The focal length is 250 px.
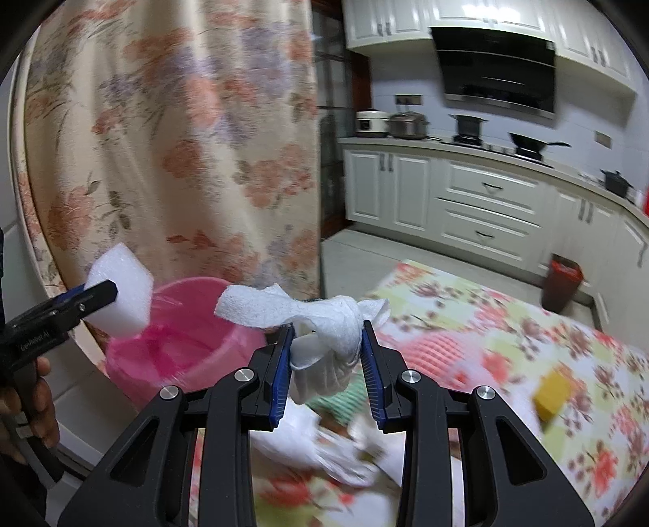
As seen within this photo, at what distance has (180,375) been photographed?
224 millimetres

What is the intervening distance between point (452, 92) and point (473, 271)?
1379 millimetres

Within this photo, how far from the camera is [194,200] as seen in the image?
0.386 metres

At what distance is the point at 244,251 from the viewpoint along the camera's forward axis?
1.609 feet

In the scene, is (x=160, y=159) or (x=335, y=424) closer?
(x=335, y=424)

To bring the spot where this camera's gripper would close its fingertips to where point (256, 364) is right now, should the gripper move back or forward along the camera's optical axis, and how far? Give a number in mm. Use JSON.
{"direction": "back", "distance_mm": 42}

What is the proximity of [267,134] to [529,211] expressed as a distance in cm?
149.9

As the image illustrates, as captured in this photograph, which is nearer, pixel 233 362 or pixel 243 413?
pixel 243 413

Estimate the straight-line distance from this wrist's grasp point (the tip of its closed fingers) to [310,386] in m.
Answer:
0.029

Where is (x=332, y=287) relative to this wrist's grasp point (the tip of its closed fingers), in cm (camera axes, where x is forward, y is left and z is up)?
(137.4, -3.9, -8.1)

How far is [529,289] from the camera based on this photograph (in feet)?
4.134

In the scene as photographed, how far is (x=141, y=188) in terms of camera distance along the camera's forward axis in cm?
32.7

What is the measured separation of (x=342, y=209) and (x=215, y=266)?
6.366 ft

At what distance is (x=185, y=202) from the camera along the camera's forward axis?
1.256ft

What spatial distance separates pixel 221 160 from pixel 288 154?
186 mm

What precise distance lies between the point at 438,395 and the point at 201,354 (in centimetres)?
51.7

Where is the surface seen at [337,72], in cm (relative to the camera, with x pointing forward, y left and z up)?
(170.4, -10.1, 171.4)

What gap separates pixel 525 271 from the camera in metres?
1.277

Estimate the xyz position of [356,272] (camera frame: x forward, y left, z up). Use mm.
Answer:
(1624, -199, -27)

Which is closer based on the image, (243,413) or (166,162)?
(243,413)

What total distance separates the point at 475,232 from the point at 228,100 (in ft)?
5.177

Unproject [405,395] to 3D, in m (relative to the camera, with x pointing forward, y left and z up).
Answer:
(0.071, -0.026, -0.041)

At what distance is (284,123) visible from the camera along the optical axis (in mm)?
498

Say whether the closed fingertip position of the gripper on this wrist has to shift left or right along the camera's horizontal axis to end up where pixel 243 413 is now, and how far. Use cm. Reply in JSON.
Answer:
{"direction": "left", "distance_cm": 2.6}

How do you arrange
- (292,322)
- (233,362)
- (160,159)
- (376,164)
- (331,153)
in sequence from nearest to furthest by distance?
(292,322)
(233,362)
(160,159)
(376,164)
(331,153)

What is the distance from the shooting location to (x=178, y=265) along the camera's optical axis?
427 mm

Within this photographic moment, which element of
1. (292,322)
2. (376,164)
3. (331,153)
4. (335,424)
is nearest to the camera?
(292,322)
